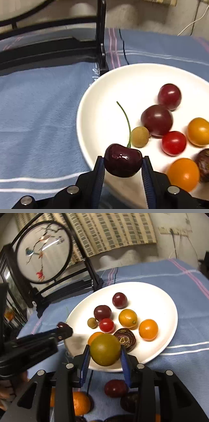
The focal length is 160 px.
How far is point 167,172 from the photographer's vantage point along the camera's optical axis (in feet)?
0.427

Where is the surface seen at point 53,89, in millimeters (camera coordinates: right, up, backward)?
(-91, 27, -266)

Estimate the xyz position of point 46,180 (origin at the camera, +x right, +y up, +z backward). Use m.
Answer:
(-0.068, -0.083, -0.150)

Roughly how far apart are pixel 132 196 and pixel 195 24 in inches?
45.54

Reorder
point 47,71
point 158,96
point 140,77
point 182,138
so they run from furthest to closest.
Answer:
point 47,71 → point 140,77 → point 158,96 → point 182,138

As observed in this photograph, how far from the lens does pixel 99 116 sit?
7.97 inches

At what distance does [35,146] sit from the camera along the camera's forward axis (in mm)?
182

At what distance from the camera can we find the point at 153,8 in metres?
0.810

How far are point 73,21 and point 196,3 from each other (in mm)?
983

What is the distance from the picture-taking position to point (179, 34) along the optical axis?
3.014 feet

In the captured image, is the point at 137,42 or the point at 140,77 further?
the point at 137,42

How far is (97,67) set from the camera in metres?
0.320

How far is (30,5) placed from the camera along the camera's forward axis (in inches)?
8.64

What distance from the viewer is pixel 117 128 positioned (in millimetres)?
199

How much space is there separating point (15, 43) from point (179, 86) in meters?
0.489

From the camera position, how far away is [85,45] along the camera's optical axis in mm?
293

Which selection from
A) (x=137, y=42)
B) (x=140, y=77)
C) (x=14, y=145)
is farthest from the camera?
(x=137, y=42)

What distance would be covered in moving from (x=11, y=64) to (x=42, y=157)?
9.04 inches

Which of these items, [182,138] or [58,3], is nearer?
[182,138]

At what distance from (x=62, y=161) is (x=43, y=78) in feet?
0.608

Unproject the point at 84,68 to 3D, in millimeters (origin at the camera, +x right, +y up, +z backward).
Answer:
(-42, 74, -315)

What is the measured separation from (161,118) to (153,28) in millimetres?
947

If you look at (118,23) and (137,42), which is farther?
(118,23)
